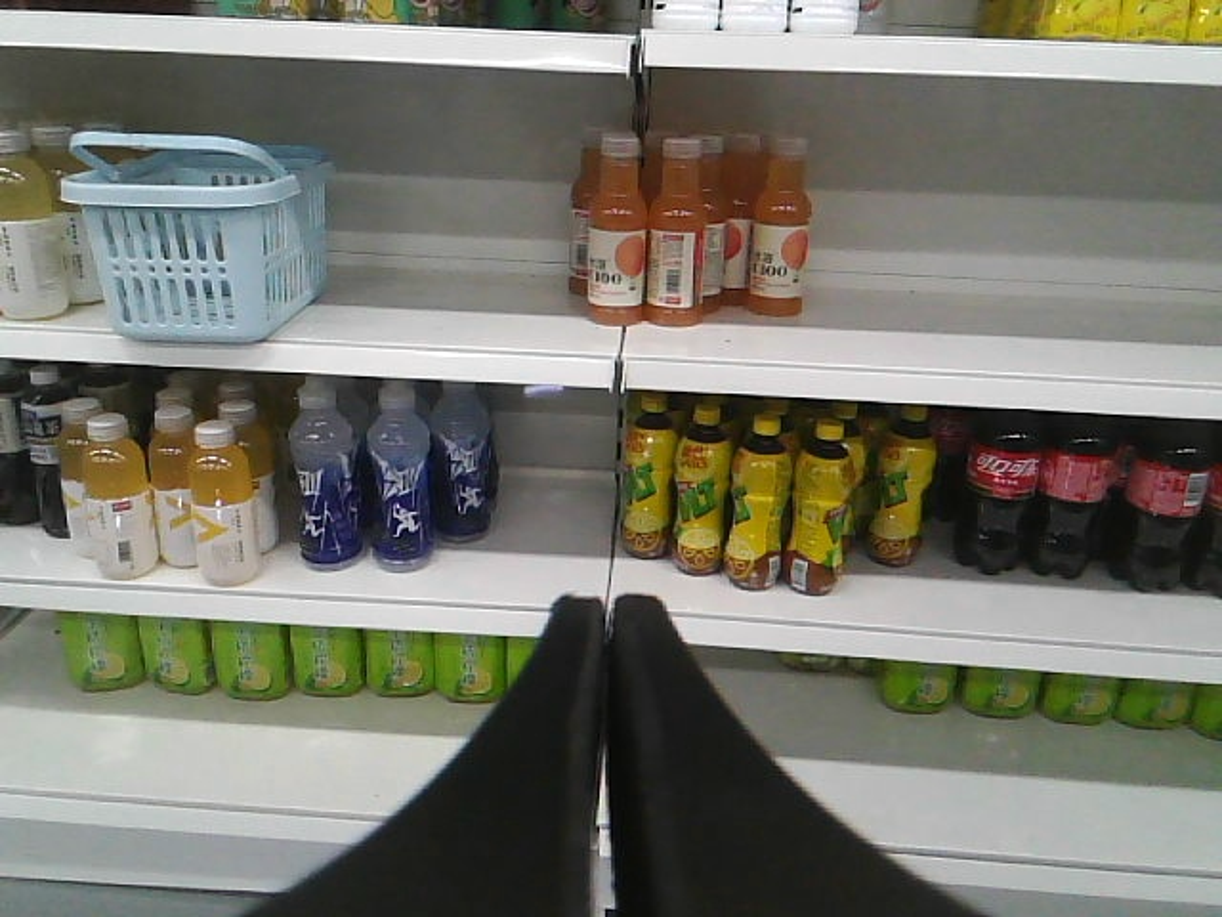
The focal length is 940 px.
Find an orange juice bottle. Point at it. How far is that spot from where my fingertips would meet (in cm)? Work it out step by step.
Where the fingertips would meet: at (608, 664), depth ≈ 12.0 cm
Orange juice bottle: at (783, 209), depth ≈ 98.1 cm
Forward = object depth - fingertip depth = 98.1 - 12.0 = 86.1 cm
Right of the fingertips ≈ 18.2 cm
Down from the fingertips ≈ -25.8 cm
Total distance = √(forward² + right² + down²) = √(86.1² + 18.2² + (-25.8)²) = 91.7 cm
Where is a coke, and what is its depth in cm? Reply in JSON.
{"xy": [1003, 457], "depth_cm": 105.7}
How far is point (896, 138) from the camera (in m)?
1.15
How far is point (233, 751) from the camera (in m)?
1.15
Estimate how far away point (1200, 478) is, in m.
1.01
